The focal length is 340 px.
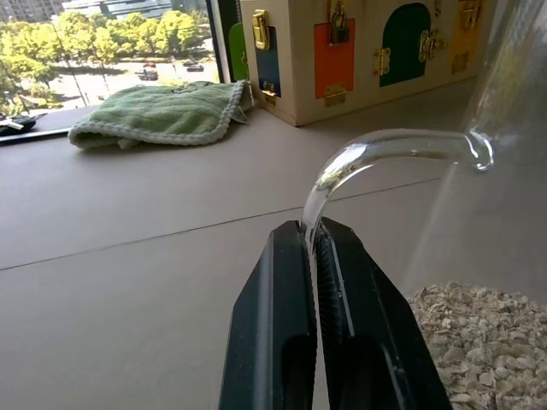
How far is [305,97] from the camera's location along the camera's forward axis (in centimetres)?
37.3

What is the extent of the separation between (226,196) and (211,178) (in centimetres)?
4.1

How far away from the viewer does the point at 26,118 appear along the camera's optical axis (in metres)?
0.469

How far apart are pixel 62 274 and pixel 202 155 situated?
182mm

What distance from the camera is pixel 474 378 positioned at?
0.413 feet

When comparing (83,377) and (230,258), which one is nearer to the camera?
(83,377)

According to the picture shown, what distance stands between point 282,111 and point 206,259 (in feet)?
0.790

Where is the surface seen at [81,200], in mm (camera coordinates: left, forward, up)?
(177, 306, 6)

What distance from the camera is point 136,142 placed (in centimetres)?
40.1

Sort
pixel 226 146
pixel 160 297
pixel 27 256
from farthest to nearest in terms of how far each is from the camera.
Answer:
pixel 226 146
pixel 27 256
pixel 160 297

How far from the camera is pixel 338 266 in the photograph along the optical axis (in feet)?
0.233

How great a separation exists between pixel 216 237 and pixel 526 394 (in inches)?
7.35

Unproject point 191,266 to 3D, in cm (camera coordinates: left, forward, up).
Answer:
(5.5, 22.1, -4.0)

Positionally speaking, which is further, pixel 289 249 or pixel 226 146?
pixel 226 146

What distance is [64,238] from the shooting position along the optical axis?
0.261m

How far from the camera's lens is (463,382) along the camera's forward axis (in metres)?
0.125

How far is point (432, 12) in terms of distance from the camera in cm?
38.3

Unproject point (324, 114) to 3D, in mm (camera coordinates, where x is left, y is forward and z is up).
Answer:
(-59, 394, 108)

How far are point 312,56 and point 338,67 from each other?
0.036 m

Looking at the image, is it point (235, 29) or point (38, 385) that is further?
point (235, 29)

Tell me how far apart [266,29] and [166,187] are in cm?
21.0

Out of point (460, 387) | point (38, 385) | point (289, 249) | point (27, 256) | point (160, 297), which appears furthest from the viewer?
point (27, 256)

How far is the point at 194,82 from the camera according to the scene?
45.6cm
